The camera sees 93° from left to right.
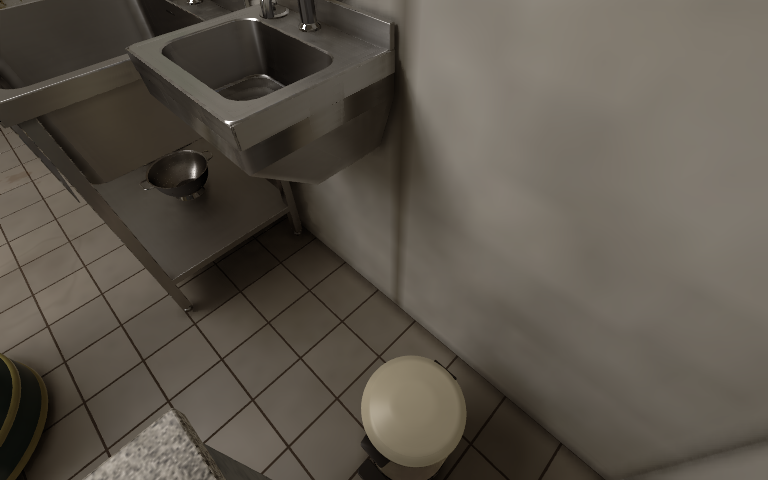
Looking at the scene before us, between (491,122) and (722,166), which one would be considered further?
(491,122)

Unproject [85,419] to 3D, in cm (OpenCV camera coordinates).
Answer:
(-97.4, 58.6, 120.1)

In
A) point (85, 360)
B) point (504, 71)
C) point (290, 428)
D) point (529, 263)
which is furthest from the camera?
point (85, 360)

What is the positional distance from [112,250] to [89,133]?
3.064ft

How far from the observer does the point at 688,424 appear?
0.729 metres

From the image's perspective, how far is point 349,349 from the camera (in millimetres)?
1340

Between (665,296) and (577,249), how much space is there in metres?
0.150

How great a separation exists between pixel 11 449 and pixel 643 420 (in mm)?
1685

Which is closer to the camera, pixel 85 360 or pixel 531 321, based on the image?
pixel 531 321

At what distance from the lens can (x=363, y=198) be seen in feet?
3.779

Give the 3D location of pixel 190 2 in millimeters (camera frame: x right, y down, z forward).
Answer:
(-562, -690, 1069)

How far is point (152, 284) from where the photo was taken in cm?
152.9

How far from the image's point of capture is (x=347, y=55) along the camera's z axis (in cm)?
69.4

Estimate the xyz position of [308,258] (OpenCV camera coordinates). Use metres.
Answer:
(-0.329, 0.081, 1.605)

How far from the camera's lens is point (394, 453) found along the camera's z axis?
805mm

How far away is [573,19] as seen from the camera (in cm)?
47.5

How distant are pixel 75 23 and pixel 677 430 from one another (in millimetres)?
1998

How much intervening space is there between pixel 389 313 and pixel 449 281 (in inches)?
17.05

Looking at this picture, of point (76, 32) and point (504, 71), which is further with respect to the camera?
point (76, 32)

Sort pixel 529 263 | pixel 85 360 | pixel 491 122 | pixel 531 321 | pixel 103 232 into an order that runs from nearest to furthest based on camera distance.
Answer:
pixel 491 122, pixel 529 263, pixel 531 321, pixel 85 360, pixel 103 232

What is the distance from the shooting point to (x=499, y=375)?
117.9cm

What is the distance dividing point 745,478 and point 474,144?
2.379 ft

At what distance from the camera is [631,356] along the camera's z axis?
0.733 meters
